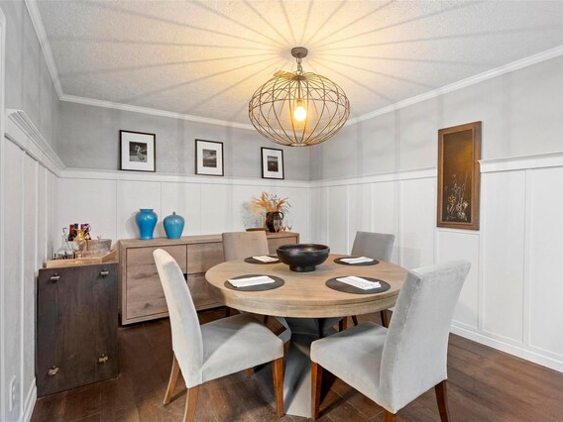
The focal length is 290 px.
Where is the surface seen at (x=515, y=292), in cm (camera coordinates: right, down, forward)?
(191, 67, 234)

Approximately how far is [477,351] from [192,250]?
284 centimetres

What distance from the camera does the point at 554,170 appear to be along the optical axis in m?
2.14

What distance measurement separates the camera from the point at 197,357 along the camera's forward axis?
145 centimetres

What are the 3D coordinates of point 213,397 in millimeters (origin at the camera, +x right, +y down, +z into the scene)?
(-426, 1180, 1867)

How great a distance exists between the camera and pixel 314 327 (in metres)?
2.35

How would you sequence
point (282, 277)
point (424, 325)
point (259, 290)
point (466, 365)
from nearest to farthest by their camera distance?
1. point (424, 325)
2. point (259, 290)
3. point (282, 277)
4. point (466, 365)

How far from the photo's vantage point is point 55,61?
2.37 metres

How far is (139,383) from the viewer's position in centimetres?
202

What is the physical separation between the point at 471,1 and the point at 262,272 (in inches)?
80.3

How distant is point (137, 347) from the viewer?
8.36 feet

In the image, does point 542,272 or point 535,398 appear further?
point 542,272

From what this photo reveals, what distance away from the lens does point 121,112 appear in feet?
11.0

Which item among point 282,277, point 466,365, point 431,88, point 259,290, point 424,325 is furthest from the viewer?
point 431,88

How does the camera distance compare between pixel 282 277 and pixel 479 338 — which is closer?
pixel 282 277

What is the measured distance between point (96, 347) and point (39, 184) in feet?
3.79

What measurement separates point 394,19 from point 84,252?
2631 millimetres

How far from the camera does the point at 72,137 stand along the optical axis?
10.3ft

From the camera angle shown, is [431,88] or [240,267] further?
[431,88]

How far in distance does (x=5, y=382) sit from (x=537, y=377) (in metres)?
3.10

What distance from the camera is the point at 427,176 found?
298cm

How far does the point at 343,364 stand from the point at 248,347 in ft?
1.65

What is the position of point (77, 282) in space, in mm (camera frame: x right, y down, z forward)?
(-1342, 475, 1980)
